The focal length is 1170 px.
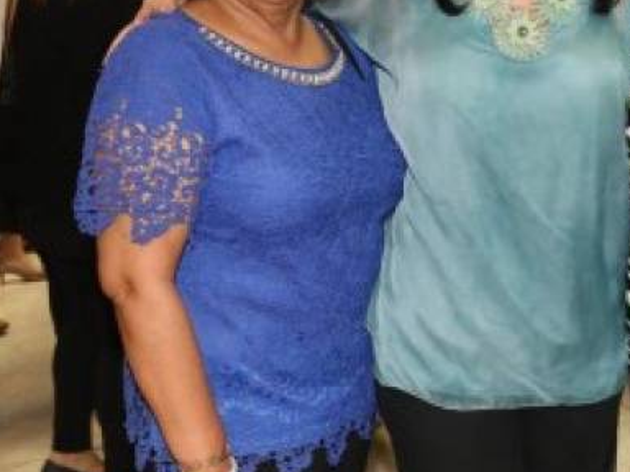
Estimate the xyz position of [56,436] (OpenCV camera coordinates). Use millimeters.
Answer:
(-719, 564, 3581)

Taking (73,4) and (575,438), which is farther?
(73,4)

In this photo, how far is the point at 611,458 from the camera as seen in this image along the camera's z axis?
76.8 inches

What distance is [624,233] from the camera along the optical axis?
1759 mm

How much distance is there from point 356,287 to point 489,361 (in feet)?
0.76

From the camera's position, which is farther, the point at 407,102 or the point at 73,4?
the point at 73,4

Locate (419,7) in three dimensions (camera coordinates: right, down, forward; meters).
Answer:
(0.16, -0.35, 1.76)

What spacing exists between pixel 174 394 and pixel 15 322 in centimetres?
371

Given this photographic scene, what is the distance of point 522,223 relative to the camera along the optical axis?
1.70m

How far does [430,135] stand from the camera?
1718 mm

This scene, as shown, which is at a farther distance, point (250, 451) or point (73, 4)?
point (73, 4)

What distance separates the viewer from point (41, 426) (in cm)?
415

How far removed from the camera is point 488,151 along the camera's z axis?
5.54 feet

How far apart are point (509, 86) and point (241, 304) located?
1.62ft

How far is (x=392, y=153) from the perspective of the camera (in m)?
1.78

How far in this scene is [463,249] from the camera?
1730mm

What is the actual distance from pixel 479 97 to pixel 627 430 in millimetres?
2472

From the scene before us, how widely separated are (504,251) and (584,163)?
0.18 meters

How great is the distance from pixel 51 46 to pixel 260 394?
1412 mm

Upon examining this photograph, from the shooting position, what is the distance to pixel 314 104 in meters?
1.72

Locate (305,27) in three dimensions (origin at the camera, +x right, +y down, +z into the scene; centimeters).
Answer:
(-1, -33, 184)
